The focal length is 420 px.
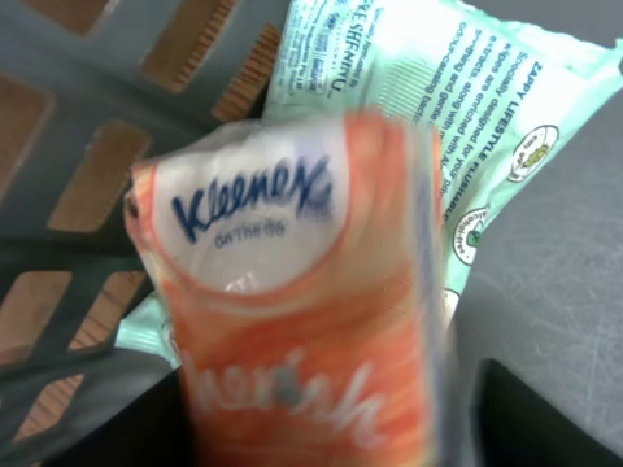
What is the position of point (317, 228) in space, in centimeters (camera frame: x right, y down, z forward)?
(0.1, -0.1, 6.1)

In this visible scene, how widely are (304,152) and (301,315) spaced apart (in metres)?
0.024

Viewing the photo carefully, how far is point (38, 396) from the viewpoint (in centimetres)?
11.3

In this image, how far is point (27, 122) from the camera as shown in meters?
0.070

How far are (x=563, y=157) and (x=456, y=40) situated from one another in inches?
1.96

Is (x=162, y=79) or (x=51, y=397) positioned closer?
(x=162, y=79)

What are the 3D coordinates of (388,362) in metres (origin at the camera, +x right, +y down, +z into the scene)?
(0.012, 0.020, 0.064)

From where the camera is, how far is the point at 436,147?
0.080m

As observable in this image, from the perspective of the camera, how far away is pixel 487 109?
80 millimetres

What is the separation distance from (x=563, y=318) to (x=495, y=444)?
57 millimetres

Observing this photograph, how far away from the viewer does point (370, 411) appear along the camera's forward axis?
0.064 m

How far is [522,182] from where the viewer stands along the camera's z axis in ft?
0.276

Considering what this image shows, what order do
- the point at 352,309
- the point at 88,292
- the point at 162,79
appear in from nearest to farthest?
1. the point at 352,309
2. the point at 162,79
3. the point at 88,292

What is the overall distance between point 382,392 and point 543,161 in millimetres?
56

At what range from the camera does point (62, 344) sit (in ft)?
0.359

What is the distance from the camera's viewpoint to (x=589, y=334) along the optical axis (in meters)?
0.104

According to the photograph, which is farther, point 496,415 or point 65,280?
point 65,280

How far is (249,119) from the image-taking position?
0.113 metres

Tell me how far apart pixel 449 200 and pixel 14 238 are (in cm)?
8.4

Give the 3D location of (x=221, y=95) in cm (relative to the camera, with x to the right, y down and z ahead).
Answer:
(-2.1, -3.2, 9.9)

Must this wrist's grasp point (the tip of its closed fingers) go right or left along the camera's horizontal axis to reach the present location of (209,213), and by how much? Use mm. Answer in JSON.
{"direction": "left", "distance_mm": 20}

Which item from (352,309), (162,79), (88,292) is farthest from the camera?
(88,292)

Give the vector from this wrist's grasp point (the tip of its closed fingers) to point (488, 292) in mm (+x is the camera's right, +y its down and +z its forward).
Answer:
(43, -18, 16)

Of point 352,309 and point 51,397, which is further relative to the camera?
point 51,397

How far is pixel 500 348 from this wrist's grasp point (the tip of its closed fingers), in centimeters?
4.9

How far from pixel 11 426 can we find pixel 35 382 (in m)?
0.014

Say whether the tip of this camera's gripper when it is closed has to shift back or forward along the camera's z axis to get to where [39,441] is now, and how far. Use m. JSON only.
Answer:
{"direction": "forward", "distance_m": 0.028}
